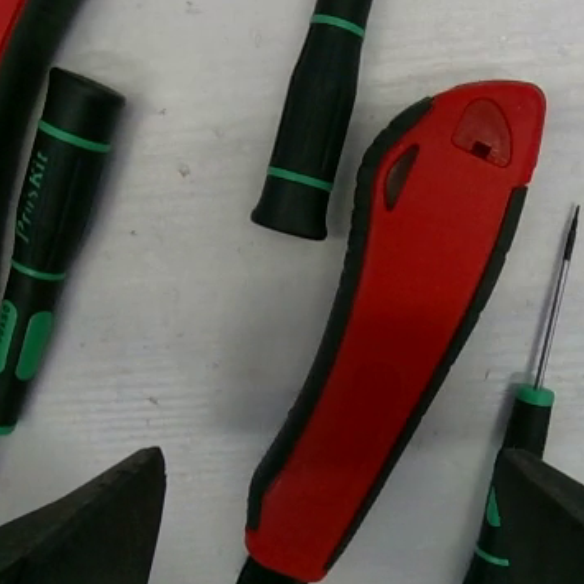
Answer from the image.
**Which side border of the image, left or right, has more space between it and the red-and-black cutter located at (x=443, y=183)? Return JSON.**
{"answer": "left"}

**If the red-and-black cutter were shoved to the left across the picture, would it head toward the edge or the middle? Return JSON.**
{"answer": "the middle"}

